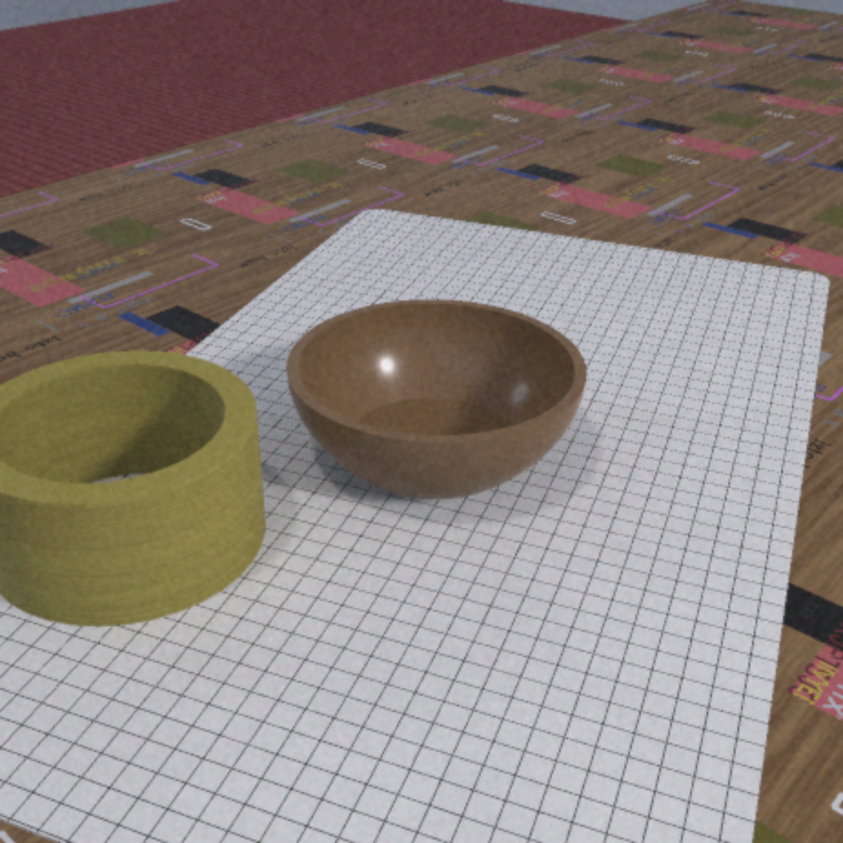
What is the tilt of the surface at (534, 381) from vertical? around 30 deg
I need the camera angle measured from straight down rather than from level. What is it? around 59 deg
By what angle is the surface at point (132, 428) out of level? around 90 deg
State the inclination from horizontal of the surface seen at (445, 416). around 0 deg
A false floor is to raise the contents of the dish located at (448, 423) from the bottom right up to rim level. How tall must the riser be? around 0.036 m
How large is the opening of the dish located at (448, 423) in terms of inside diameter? around 0.105 m
